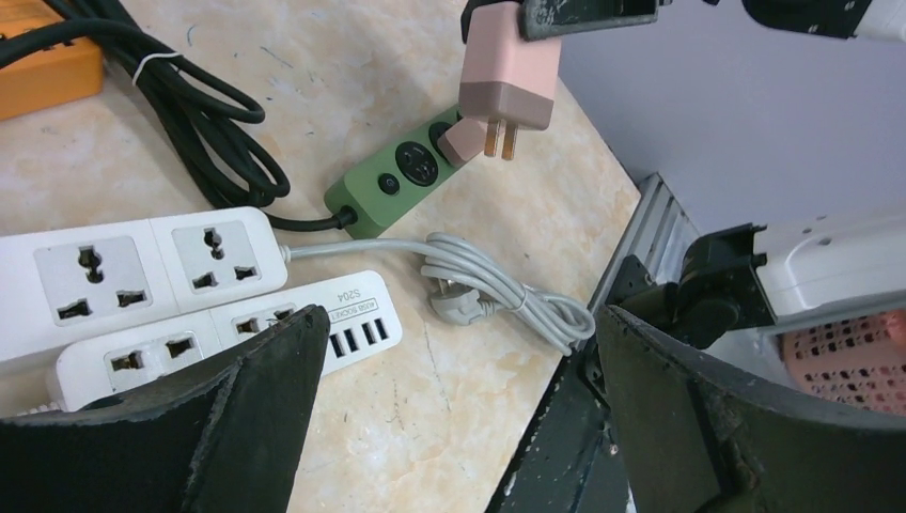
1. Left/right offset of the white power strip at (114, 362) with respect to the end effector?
13.6 centimetres to the left
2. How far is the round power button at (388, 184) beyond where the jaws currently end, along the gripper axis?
15.9 centimetres
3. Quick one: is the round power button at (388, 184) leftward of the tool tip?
Yes
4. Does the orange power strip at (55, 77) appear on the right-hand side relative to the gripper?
No
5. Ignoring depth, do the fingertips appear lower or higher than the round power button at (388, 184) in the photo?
Lower
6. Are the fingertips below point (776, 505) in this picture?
No
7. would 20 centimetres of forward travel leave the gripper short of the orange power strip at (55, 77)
No
